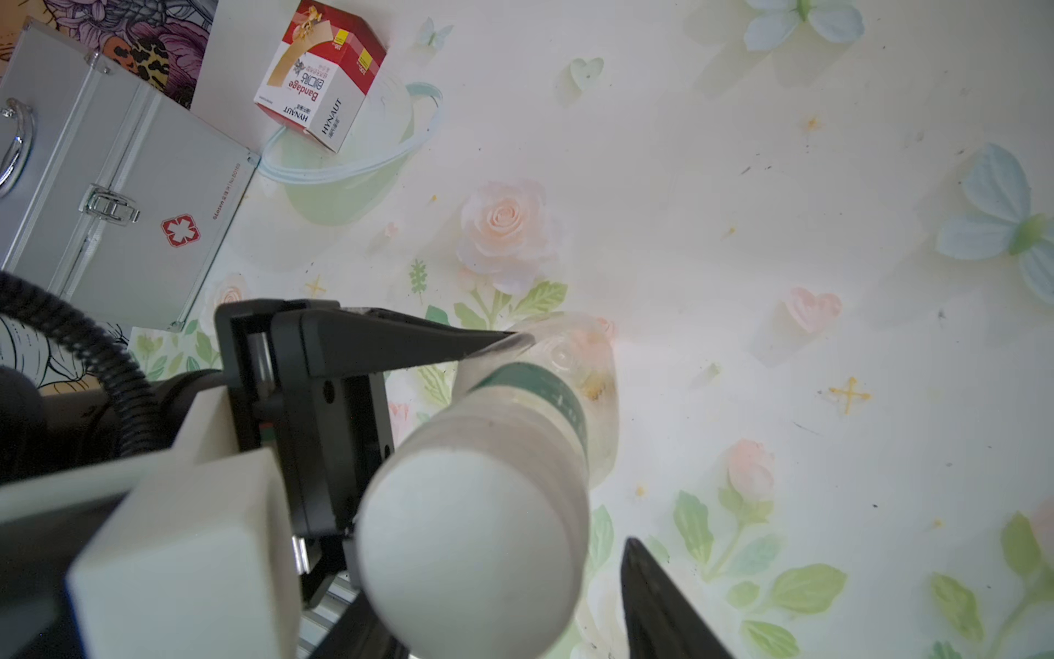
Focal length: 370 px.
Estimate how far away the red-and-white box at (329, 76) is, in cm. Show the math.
Physical size ≈ 11.3 cm
Edge pixels: (277, 50), (366, 94)
Apparent size = √((366 - 277)² + (94 - 50)²) = 99 px
Depth = focal length × physical size / apparent size = 370 × 11.3 / 99 = 42.2 cm
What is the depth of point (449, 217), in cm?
40.3
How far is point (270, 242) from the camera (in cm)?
47.4
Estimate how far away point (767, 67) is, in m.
0.327
